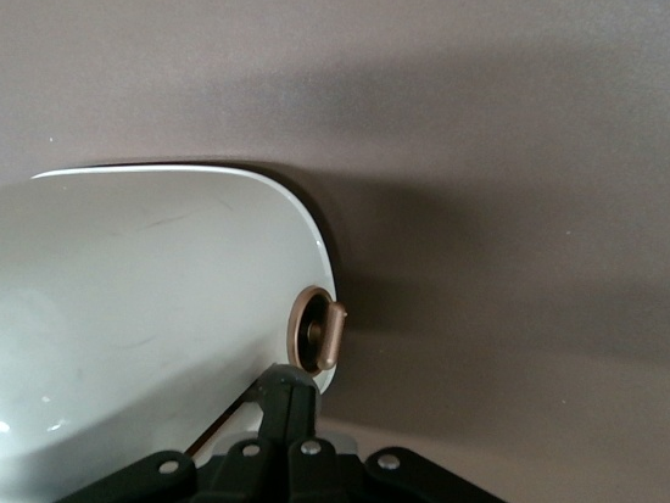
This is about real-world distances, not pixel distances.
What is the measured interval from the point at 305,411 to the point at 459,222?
0.11 meters

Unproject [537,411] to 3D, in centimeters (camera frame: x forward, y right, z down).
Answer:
(22.1, 9.5, 7.5)

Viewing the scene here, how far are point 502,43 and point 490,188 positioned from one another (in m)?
0.06

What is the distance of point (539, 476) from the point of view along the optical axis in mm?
232

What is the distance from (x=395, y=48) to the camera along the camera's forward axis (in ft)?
0.64

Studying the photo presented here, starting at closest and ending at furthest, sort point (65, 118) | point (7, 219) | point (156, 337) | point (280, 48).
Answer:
point (156, 337)
point (7, 219)
point (280, 48)
point (65, 118)

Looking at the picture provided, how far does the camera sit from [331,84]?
210mm

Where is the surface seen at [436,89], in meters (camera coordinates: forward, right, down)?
(0.192, 0.042, -0.067)

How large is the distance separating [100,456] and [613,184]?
19.2 centimetres

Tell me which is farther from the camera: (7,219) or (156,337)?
(7,219)

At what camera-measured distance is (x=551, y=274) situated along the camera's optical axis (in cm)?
19.8

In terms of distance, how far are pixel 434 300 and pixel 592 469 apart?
0.11 m

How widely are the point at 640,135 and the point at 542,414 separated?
130 mm

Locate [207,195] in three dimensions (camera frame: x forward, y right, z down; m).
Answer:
(0.197, -0.054, -0.024)

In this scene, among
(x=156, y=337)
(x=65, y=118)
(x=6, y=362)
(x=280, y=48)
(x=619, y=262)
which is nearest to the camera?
(x=6, y=362)

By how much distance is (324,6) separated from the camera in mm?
199

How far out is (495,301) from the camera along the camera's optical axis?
212 mm

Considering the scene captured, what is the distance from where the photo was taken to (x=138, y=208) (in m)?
0.18

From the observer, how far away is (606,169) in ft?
0.58

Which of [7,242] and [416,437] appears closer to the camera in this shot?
[7,242]

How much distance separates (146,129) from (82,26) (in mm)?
68

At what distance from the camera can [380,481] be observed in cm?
10.1

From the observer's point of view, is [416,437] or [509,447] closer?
[509,447]
